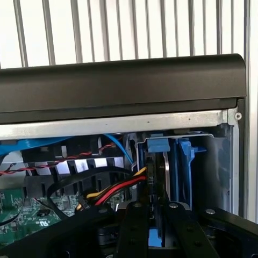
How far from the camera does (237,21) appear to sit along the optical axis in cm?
29.5

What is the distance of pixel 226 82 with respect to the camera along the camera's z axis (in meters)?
0.137

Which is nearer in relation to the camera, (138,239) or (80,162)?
(138,239)

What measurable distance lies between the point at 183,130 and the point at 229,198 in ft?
0.217

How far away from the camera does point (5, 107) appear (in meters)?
0.142

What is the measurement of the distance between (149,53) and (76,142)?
174 mm

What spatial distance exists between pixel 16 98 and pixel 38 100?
0.58 inches

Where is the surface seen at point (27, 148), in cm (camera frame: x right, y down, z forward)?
(-7.3, 1.4, 15.4)

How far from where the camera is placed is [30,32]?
303mm

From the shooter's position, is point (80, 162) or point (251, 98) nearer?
point (80, 162)

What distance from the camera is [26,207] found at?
0.313 metres

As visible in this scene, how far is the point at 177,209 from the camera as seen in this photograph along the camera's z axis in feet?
0.337

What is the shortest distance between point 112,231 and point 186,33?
28.9cm

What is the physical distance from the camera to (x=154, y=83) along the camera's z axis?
0.138 metres

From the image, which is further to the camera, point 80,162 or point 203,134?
point 80,162

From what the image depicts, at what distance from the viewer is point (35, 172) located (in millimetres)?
227

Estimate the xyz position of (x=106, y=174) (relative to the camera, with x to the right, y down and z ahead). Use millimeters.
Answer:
(-24, 48, 225)
